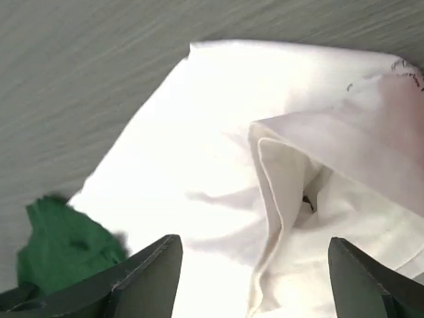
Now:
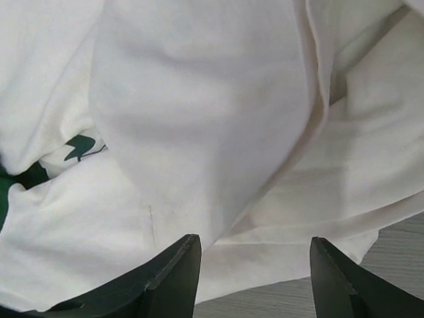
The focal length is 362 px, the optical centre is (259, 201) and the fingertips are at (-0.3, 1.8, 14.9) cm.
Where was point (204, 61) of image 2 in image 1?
[224, 197]
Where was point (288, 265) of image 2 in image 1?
out of view
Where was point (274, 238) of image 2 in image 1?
[296, 314]
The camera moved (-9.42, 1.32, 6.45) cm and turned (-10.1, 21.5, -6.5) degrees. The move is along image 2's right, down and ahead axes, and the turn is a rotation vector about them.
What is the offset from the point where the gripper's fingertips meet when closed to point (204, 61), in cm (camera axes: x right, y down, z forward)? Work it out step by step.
Match in image 1: (224, 197)
Lens distortion: small
Corrected for the turn = (224, 197) rotated by (10.1, -21.5, 6.5) degrees = (77, 114)
Shift in x = 77 - 204 = -127 px
Pixels from centre = 77 - 259 = -182 px
Depth = (focal length × move right - pixels from centre × move ahead) / shift = (362 × (-9.42) - (-182) × 6.45) / (-127) = (-3410.04 - (-1173.9)) / (-127) = -2236.14 / (-127) = 17.6 cm
Right of the camera = (x - centre x) × depth / focal length = (204 - 259) × 17.6 / 362 = -2.7 cm
Down from the camera = (y - centre y) × depth / focal length = (61 - 201) × 17.6 / 362 = -6.8 cm
Offset = (right, down, depth) - fingertips = (-2.7, -6.8, 17.6) - (-0.3, 1.8, 14.9) = (-2.4, -8.6, 2.7) cm
Is that point where the fingertips would close? no
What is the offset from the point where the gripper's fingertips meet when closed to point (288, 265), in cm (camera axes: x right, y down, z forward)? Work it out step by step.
Match in image 1: out of view, so can't triangulate
Estimated depth ≈ 21.2 cm
Right of the camera = (x - centre x) × depth / focal length = (288 - 259) × 21.2 / 362 = 1.7 cm
Down from the camera = (y - centre y) × depth / focal length = (265 - 201) × 21.2 / 362 = 3.7 cm
Offset = (right, down, depth) - fingertips = (1.7, 3.7, 21.2) - (-0.3, 1.8, 14.9) = (2.0, 1.9, 6.3) cm
Is that point where the fingertips would close? no
